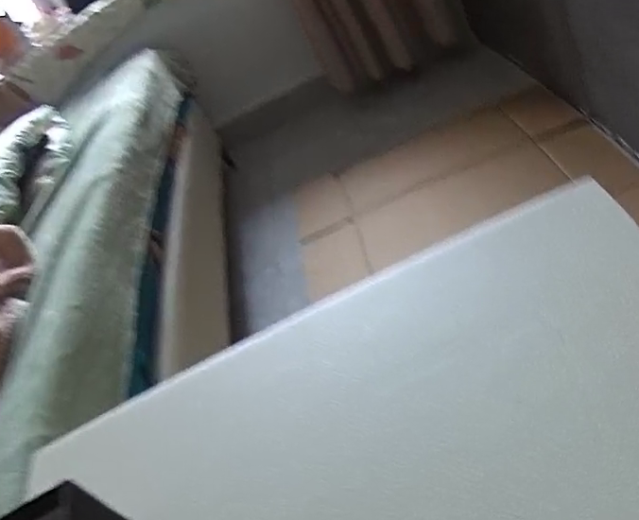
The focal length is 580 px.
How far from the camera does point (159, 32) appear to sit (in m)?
1.617

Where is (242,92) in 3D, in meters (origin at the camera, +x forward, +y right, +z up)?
(1.778, -0.237, 0.537)

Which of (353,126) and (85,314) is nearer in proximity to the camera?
(85,314)

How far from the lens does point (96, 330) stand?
605 mm

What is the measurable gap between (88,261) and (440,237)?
65.1 cm

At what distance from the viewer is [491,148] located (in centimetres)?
123.5

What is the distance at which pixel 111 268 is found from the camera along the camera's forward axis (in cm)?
71.4

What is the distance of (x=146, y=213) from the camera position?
3.008ft

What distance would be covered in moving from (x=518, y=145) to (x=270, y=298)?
0.621 meters

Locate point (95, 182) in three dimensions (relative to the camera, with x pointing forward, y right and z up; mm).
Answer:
(853, -338, 135)

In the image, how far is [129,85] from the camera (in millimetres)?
1282

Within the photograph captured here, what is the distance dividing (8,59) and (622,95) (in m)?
1.732

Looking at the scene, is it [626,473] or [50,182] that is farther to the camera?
[50,182]

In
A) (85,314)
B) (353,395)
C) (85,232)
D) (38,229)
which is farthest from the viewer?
(38,229)

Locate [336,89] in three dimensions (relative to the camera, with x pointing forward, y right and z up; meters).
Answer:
(1.799, 0.047, 0.547)

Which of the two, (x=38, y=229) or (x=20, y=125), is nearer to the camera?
(x=38, y=229)

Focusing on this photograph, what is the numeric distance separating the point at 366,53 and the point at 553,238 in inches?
55.42

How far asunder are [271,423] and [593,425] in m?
0.170

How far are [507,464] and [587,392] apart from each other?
0.049 metres

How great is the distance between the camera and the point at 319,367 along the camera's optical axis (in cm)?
32.2

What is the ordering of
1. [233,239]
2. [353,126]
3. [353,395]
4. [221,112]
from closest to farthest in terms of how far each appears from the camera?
[353,395], [233,239], [353,126], [221,112]

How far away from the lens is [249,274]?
129.7 centimetres

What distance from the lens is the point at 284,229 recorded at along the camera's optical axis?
4.490 feet
